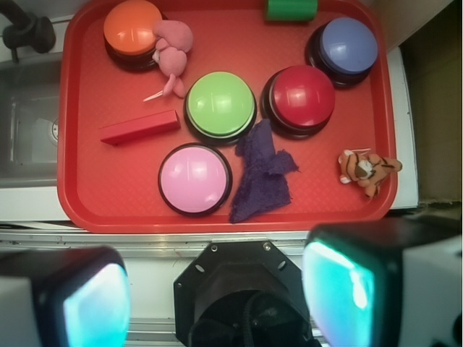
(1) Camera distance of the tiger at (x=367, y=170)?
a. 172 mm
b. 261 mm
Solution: b
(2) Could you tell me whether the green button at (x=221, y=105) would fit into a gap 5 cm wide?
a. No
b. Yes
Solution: a
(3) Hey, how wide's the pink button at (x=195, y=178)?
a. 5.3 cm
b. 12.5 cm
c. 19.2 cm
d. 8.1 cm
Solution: d
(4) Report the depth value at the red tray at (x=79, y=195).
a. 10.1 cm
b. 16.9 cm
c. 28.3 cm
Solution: c
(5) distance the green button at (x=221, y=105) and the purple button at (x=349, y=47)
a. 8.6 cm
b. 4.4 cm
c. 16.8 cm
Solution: c
